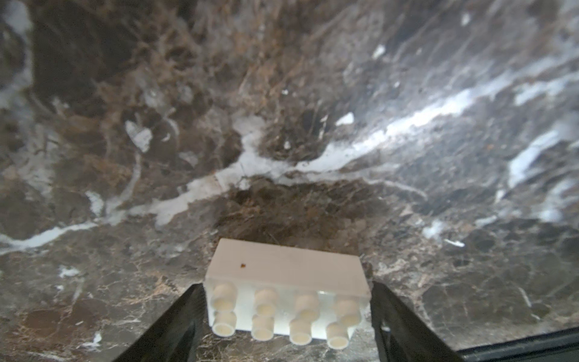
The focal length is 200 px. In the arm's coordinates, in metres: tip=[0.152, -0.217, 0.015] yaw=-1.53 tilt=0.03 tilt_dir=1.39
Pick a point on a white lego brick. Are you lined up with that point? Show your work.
White lego brick: at (282, 270)
Going straight down, the gripper lands at: (287, 296)
Gap right in the image ≈ -0.002 m
Gap up in the image ≈ 0.020 m
Image right, in the arm's axes = (cos(yaw), sin(yaw)) = (cos(-1.53), sin(-1.53)) = (0.041, -0.999)
Image up, in the arm's axes = (-sin(yaw), cos(yaw)) = (0.999, 0.041)
Move = gap right × image right + gap up × image up = -0.002 × (0.041, -0.999) + 0.020 × (0.999, 0.041) = (0.020, 0.003) m
Goal = tip + move = (0.152, -0.217) + (0.020, 0.003) = (0.172, -0.214) m
Distance to move = √(0.020² + 0.003²) = 0.02022 m
Lined up (within 0.02 m)? 0.02022 ≥ 0.02, so no
